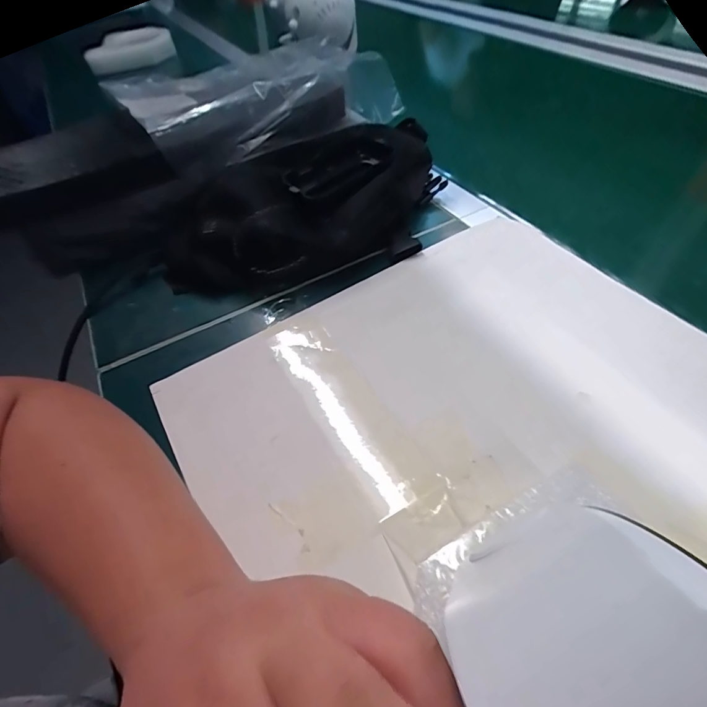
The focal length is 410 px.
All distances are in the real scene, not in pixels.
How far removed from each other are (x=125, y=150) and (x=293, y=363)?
25.5 centimetres

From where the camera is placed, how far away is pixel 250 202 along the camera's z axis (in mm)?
362

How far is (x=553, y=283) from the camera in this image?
328mm

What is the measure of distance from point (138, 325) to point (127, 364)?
0.042m

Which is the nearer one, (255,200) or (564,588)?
(564,588)

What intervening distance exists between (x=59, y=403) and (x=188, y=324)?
0.435 ft

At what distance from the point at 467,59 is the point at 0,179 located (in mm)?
1705

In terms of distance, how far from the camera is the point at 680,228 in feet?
2.258

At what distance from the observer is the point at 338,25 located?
68.5cm

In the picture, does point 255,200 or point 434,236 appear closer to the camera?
point 255,200

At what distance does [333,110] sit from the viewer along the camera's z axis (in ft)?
1.416

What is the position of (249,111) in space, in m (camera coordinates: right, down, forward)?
(-0.097, -0.228, 0.390)

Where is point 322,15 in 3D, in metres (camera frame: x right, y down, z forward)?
(-0.050, -0.540, 0.662)

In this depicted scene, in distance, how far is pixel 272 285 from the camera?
36.7 cm

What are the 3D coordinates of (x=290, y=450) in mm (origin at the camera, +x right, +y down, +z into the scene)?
(-48, 74, 315)

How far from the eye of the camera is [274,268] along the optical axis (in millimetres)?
368

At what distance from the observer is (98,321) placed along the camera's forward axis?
363 mm

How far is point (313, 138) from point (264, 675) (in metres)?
0.441

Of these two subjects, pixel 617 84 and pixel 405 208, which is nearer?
pixel 405 208

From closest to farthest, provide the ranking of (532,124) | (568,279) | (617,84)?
(568,279), (617,84), (532,124)

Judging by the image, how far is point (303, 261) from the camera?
370 millimetres

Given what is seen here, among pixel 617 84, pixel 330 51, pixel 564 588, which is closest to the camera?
pixel 564 588

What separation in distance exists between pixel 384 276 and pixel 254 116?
0.200 metres
